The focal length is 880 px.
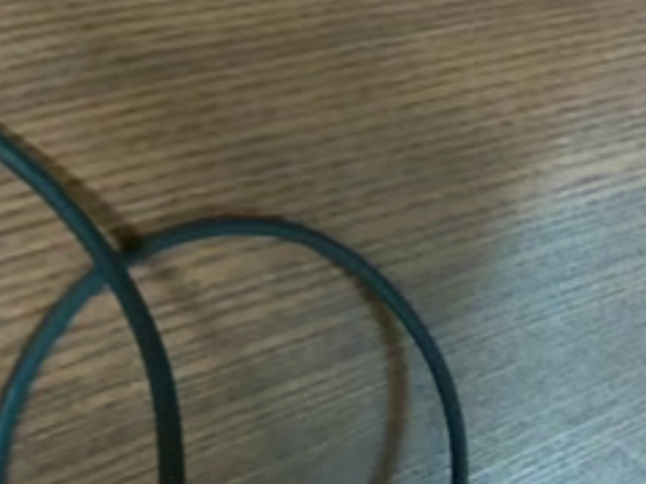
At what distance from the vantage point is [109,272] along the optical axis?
0.17 meters

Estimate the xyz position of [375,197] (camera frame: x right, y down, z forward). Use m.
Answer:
(0.012, -0.010, 0.203)

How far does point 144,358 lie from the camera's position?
0.569 feet

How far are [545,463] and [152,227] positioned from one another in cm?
12.4

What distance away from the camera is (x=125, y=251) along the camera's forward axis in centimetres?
17.2

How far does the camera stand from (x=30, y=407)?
163 millimetres

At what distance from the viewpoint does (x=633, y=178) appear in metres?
0.25

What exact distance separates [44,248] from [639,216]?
6.42 inches

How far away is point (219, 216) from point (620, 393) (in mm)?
130

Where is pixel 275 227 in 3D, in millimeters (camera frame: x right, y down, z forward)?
(-10, -3, 187)

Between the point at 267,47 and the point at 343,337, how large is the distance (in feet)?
0.21

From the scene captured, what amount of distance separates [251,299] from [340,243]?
0.03m

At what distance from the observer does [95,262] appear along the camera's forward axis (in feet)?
0.55

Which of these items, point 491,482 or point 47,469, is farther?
point 491,482

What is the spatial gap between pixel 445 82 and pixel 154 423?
0.10 meters

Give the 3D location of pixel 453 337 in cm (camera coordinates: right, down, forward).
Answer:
(3.2, 2.4, 21.4)

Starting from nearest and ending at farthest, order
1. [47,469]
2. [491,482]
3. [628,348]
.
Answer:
[47,469] → [491,482] → [628,348]

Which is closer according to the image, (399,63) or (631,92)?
(399,63)

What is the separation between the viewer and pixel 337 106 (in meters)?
0.20

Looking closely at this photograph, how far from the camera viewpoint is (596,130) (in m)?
0.24

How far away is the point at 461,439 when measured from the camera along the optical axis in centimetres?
20.9

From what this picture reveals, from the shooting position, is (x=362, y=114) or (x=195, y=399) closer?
(x=195, y=399)

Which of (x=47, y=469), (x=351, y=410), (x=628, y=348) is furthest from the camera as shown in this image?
(x=628, y=348)
